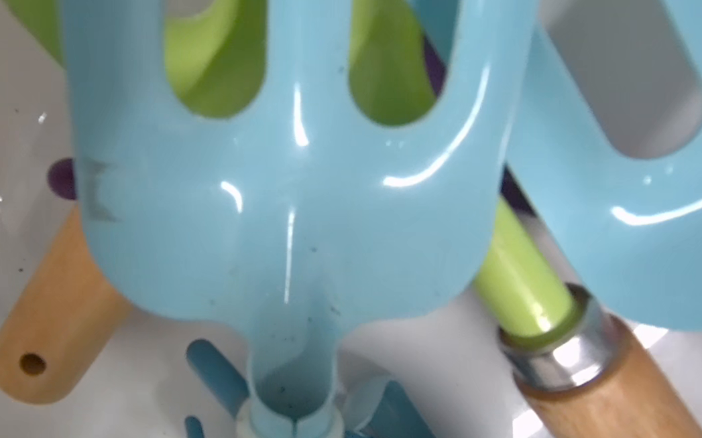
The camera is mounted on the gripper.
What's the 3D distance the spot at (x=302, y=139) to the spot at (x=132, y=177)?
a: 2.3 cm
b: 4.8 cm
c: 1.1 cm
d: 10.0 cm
a

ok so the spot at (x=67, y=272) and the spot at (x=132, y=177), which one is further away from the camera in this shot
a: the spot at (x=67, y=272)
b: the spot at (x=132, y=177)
a

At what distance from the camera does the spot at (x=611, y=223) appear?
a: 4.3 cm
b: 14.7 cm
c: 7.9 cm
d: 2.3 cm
c

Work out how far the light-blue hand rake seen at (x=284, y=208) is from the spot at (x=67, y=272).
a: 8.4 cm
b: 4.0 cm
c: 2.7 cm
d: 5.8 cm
d

